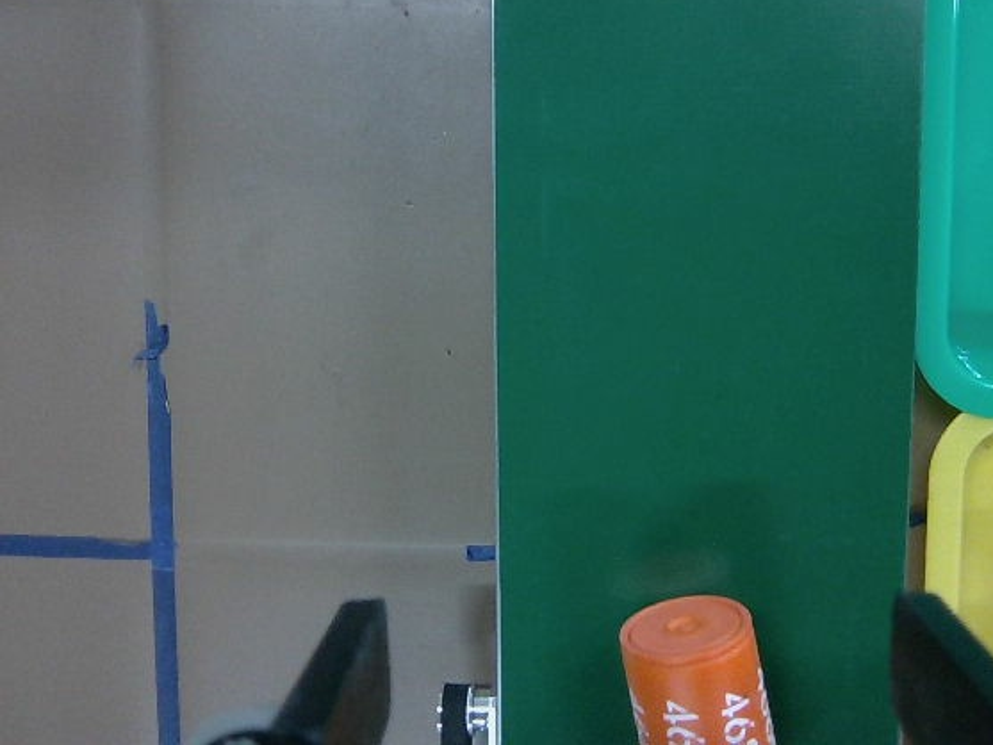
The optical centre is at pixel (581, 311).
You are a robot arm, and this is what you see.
where's the orange cylinder relative to the fingertips? xyz in cm, axes x right, y up, z backward Answer: (2.4, -5.3, -9.6)
